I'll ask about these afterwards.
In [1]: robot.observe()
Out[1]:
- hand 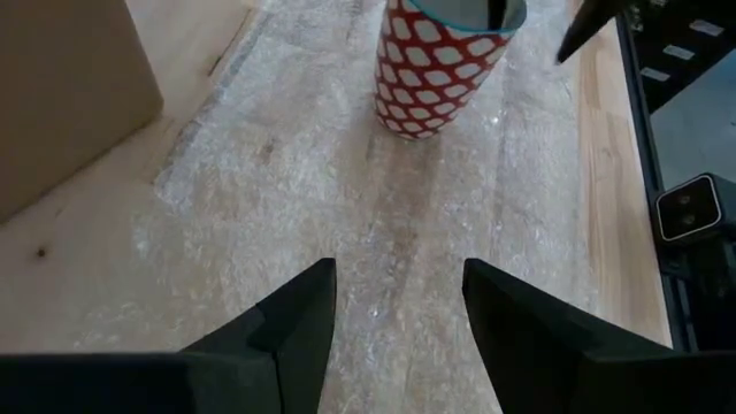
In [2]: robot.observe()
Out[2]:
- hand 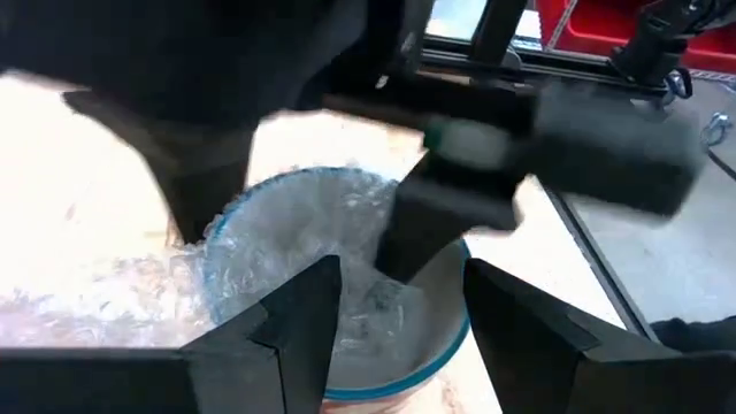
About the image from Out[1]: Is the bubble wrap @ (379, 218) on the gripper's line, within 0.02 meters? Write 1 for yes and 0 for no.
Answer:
0
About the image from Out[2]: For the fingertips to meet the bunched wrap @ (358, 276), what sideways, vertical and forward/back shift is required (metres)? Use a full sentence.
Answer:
Using the gripper's own axes, the move from the fingertips to the bunched wrap @ (358, 276) is 0.014 meters left, 0.003 meters down and 0.005 meters forward.
